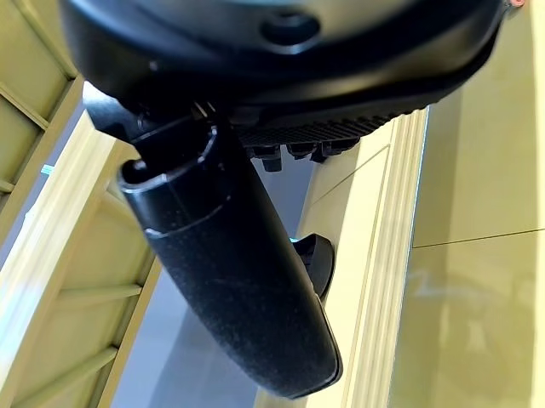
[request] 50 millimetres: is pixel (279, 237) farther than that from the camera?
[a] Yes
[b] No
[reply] a
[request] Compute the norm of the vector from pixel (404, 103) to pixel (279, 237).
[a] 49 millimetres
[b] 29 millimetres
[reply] a
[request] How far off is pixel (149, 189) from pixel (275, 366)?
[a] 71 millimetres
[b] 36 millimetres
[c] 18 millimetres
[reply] a
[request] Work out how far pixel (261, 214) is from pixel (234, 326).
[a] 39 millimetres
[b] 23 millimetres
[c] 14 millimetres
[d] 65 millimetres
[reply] a
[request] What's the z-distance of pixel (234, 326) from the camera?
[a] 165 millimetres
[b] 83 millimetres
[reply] b
